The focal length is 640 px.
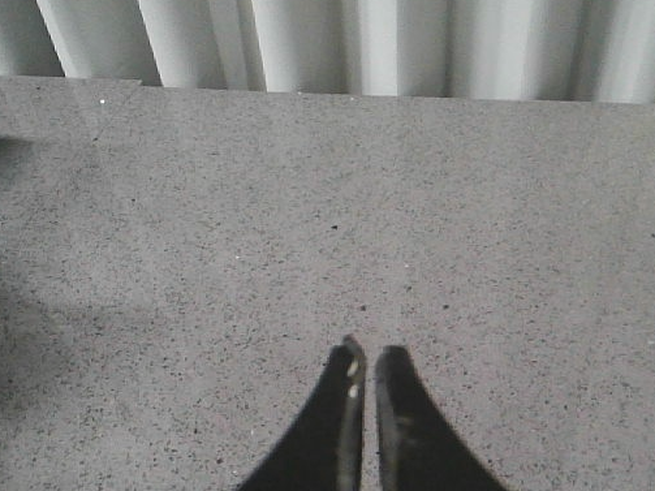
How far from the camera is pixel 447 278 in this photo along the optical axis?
0.477m

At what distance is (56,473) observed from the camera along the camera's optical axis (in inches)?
15.61

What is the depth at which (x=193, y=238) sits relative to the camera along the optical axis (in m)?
0.537

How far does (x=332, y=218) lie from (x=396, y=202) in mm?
57

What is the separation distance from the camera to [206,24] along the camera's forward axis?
689 mm

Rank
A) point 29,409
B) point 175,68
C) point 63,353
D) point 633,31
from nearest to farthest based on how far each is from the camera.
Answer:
point 29,409
point 63,353
point 633,31
point 175,68

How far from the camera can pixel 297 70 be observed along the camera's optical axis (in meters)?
0.692

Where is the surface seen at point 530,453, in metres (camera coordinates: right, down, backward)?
(0.119, 0.121, -0.373)

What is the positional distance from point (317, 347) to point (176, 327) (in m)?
0.104

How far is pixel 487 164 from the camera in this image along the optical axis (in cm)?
57.1

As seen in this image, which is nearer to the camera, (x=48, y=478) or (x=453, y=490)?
(x=453, y=490)

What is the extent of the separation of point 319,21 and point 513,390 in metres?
0.429

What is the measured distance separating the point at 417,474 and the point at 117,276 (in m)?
0.470

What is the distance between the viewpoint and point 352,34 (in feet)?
2.150

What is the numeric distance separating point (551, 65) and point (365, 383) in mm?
619

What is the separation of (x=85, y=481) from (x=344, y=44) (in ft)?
1.558

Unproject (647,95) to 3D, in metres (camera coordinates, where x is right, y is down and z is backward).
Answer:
(0.323, -0.151, -0.622)

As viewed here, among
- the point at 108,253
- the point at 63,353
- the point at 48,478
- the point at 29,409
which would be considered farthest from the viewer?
the point at 108,253

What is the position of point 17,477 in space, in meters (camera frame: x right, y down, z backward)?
(-0.181, 0.136, -0.397)

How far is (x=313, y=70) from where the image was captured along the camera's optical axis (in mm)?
693

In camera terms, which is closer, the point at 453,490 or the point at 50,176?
the point at 453,490

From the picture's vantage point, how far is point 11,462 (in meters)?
0.404

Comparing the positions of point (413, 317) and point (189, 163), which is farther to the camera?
point (189, 163)
